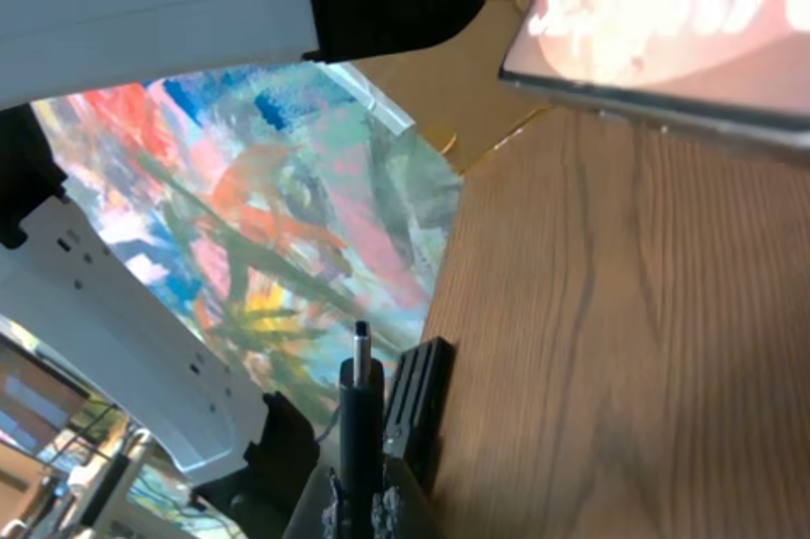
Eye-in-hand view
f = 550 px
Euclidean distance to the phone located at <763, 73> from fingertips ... 3.2 inches.
